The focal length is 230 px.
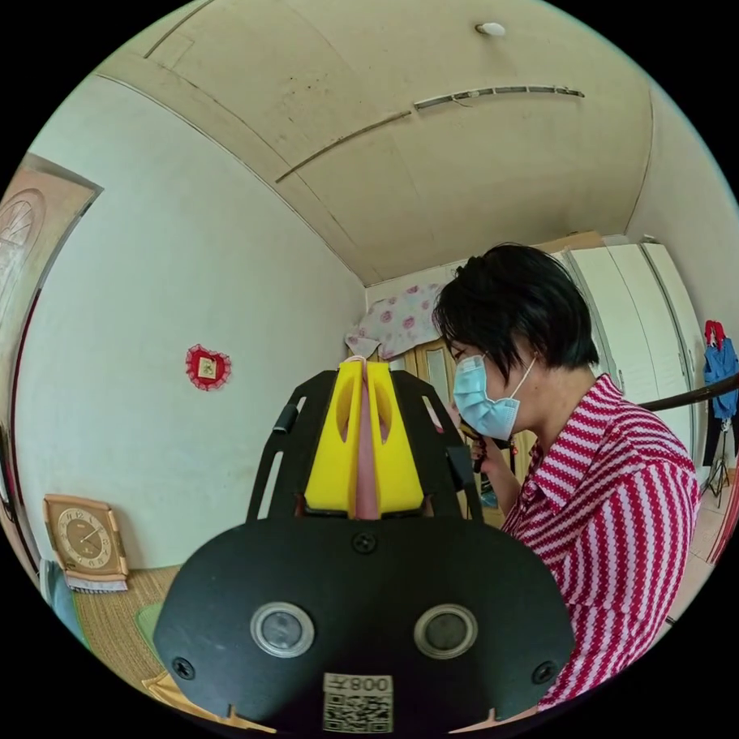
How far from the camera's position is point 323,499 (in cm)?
6.1

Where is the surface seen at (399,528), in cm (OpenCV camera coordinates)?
(0.8, 4.1, 5.0)

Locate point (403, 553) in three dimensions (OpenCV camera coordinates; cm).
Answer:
(0.8, 4.4, 4.4)

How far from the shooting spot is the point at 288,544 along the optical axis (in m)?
0.044

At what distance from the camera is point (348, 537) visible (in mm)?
47

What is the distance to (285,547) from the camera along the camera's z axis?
1.72 inches

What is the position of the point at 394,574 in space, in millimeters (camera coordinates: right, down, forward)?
(6, 48, 40)

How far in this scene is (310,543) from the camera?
4.5 cm

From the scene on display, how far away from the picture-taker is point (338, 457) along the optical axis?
0.242 feet

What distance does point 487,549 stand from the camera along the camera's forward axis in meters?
0.043

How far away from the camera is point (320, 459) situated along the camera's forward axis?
0.072 meters

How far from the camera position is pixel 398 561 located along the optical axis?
1.67 inches
